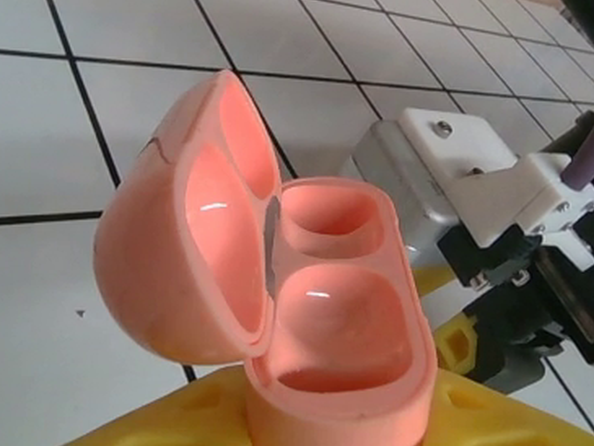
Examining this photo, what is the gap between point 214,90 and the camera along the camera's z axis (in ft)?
0.290

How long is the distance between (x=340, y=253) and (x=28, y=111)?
23.9 centimetres

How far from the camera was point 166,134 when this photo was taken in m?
0.079

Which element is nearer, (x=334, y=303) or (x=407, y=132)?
(x=334, y=303)

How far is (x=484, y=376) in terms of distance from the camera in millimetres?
230

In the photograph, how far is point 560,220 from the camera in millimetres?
170

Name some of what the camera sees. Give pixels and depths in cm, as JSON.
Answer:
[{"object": "charging case", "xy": [326, 349], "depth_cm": 7.7}]

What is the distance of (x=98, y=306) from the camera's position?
0.798ft

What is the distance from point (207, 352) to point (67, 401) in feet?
0.555

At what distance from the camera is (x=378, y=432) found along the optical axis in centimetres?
6.5

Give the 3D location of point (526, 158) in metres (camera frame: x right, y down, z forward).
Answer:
(0.059, -0.017, 0.164)

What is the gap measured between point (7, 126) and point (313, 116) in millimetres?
179

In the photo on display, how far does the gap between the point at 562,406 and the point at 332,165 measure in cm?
17.5

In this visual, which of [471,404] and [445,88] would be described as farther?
[445,88]

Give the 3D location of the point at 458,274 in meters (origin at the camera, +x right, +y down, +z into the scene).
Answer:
(0.045, 0.014, 0.182)

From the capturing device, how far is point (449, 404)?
0.254 feet

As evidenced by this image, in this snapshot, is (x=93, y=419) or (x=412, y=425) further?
(x=93, y=419)

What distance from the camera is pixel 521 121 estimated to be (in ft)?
1.770
